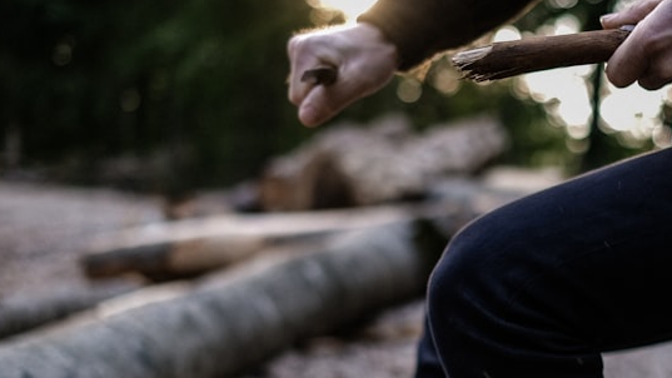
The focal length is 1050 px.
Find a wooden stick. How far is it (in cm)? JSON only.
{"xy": [538, 54], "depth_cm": 69.7}
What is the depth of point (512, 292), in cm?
70.1
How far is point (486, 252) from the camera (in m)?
0.71
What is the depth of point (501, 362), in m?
0.72
